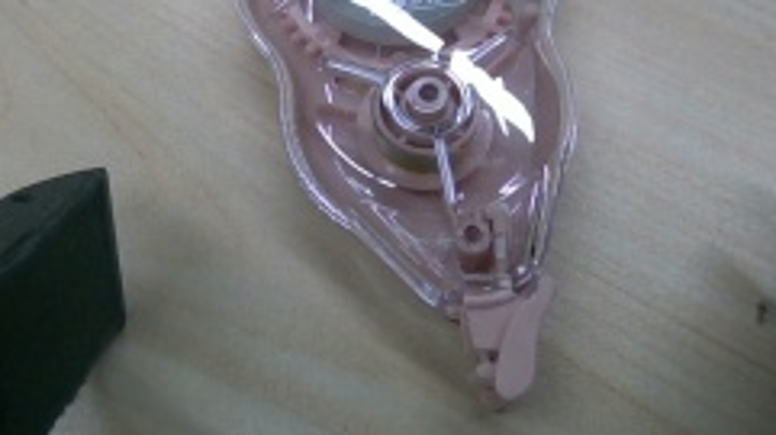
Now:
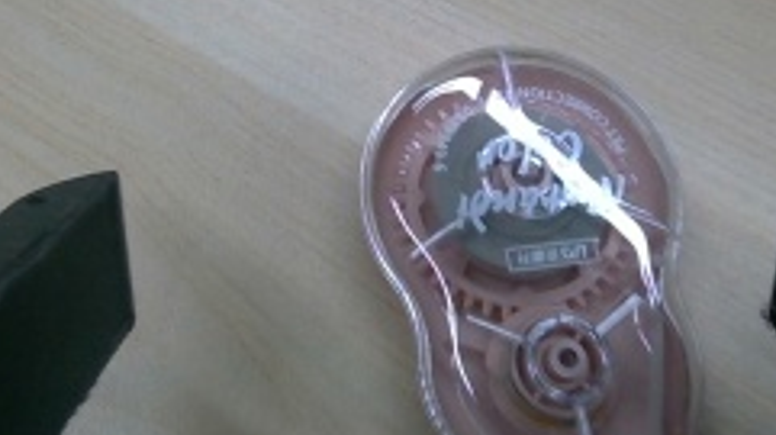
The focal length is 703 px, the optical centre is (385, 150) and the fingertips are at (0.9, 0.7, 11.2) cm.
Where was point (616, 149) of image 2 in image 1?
out of view
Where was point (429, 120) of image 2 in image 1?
out of view
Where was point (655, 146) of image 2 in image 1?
out of view
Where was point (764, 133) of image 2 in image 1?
out of view
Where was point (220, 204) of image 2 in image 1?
[98, 3]
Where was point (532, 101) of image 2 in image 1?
out of view
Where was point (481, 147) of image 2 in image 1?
out of view
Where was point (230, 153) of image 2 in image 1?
out of view
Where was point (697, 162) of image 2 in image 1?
out of view
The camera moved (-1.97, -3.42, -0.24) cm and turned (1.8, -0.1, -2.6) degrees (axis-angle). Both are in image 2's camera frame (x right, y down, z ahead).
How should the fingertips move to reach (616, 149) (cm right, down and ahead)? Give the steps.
Match in image 1: out of view, so can't triangulate
Depth by eye ≈ 12.1 cm
Right of the camera = (x - centre x) * depth / focal length = (616 - 385) * 12.1 / 703 = 4.0 cm
Down from the camera = (y - centre y) * depth / focal length = (149 - 150) * 12.1 / 703 = 0.0 cm
Offset = (right, down, depth) - fingertips = (4.0, 0.0, 12.1) - (0.9, 0.7, 11.2) = (3.1, -0.7, 0.9) cm
Between the fingers? maybe
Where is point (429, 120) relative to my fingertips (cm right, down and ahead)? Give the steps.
Match in image 1: out of view, so can't triangulate
Depth by eye ≈ 12.2 cm
Right of the camera = (x - centre x) * depth / focal length = (429 - 385) * 12.2 / 703 = 0.8 cm
Down from the camera = (y - centre y) * depth / focal length = (120 - 150) * 12.2 / 703 = -0.5 cm
Offset = (right, down, depth) - fingertips = (0.8, -0.5, 12.2) - (0.9, 0.7, 11.2) = (-0.1, -1.2, 1.0) cm
Between the fingers? maybe
